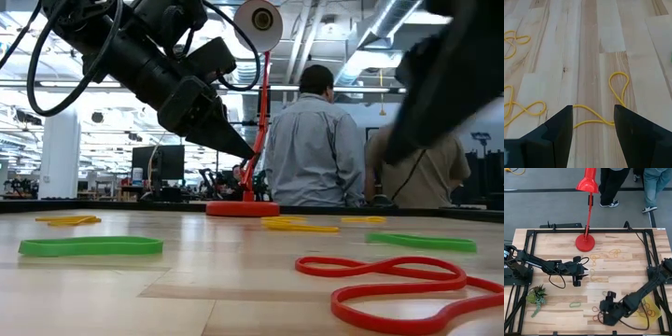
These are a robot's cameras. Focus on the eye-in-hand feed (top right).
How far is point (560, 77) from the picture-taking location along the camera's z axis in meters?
0.241

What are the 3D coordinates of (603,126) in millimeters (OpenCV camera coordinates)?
(19, 52, 187)

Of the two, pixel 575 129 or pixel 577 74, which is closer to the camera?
pixel 575 129

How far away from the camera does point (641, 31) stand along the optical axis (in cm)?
27.2

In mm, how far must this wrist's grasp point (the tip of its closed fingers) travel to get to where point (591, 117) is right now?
89

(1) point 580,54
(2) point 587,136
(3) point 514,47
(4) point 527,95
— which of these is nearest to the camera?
(2) point 587,136

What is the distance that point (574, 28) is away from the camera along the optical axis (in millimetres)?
308

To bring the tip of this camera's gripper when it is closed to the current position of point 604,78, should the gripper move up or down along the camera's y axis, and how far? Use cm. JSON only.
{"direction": "up", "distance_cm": 2.8}

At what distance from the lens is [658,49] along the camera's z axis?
242 mm

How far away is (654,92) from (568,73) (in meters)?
0.130

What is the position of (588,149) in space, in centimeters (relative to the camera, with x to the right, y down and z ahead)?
(0.1, 7.6, 17.5)

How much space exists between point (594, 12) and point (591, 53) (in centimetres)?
12.4

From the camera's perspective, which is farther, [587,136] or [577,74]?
[577,74]

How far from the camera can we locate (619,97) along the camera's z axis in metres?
0.205

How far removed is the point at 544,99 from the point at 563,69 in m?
0.059

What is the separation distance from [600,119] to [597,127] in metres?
0.012

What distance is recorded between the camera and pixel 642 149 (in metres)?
0.069

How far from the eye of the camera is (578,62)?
0.253m

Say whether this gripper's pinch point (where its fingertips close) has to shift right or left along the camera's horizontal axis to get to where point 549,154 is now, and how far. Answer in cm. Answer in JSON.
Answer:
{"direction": "left", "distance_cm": 1.8}

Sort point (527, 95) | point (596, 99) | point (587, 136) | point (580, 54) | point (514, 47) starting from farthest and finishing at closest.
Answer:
point (514, 47)
point (580, 54)
point (527, 95)
point (596, 99)
point (587, 136)

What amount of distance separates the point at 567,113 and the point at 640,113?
12.9 centimetres

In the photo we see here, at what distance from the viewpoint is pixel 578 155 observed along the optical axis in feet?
0.566

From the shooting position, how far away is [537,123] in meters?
0.202

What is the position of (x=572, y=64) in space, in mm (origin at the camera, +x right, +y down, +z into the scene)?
(-27, -33, 253)

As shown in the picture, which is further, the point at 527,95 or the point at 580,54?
the point at 580,54

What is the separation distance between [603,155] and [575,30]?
0.234 meters

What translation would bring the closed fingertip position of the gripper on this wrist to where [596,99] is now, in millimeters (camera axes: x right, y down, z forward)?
(6, 1, 100)
